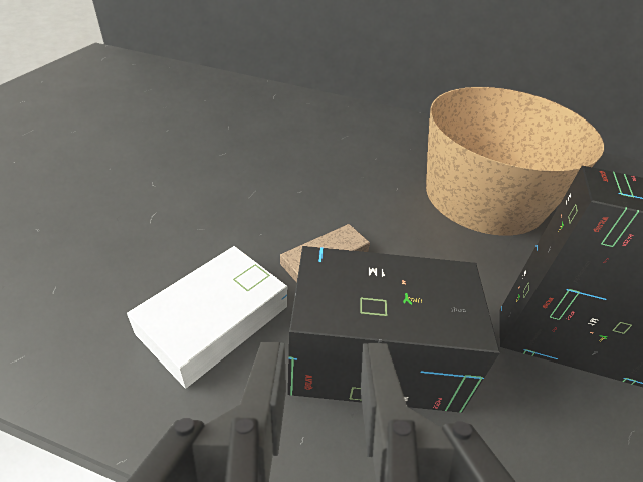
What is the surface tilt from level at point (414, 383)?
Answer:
90°
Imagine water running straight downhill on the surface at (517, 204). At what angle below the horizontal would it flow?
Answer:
79°
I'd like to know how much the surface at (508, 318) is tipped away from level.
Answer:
90°
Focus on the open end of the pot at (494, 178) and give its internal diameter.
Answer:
7.2 inches
